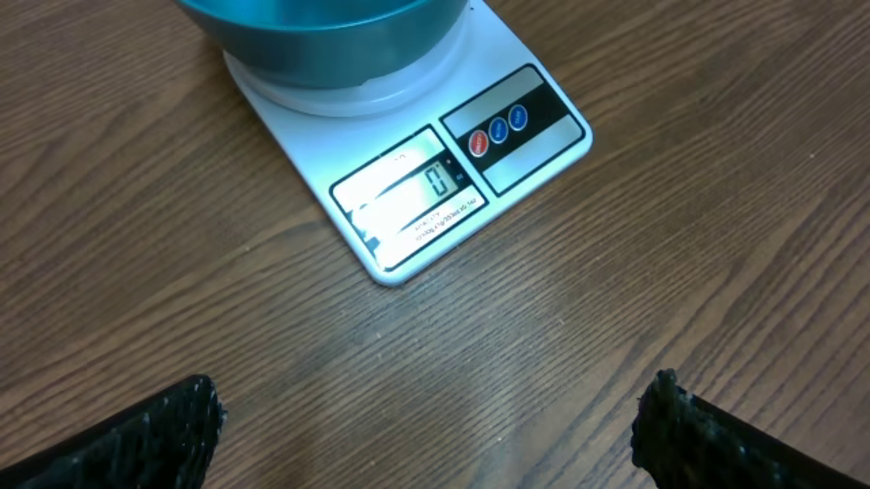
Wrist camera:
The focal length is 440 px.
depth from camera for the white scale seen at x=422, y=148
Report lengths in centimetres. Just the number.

24.2

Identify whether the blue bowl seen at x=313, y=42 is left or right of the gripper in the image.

left

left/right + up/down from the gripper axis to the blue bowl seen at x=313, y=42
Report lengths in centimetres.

4.8 to the left, 6.8 up

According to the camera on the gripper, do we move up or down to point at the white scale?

up

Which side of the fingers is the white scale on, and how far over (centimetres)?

0.7 to the left

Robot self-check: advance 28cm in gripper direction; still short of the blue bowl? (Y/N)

N

